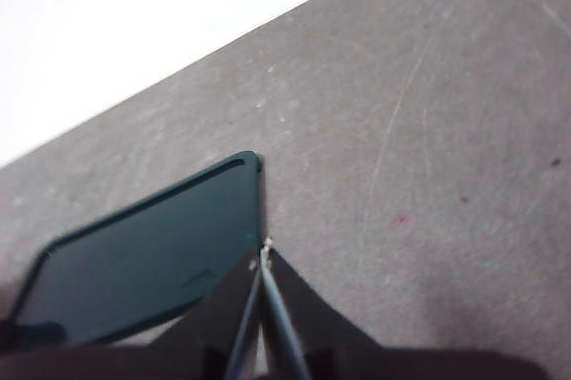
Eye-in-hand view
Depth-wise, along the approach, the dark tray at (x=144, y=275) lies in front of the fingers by 7.9 in.
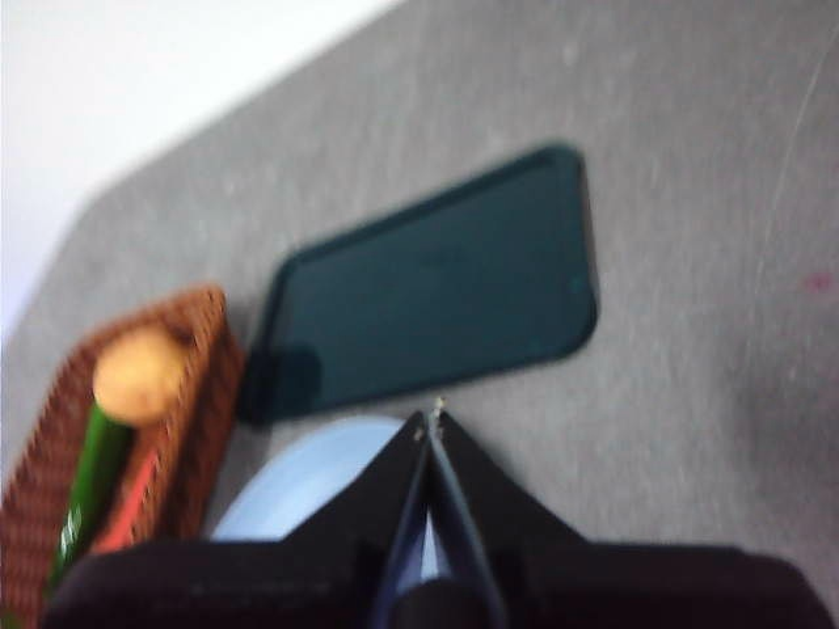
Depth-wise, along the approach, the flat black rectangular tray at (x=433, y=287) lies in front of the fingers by 10.0 in.
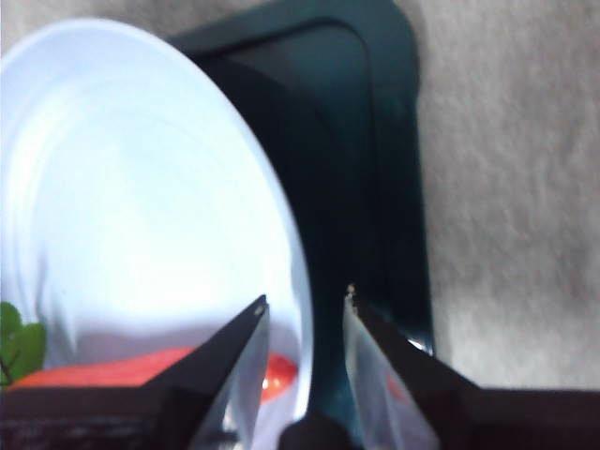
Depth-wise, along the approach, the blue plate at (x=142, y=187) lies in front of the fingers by 2.5 in.
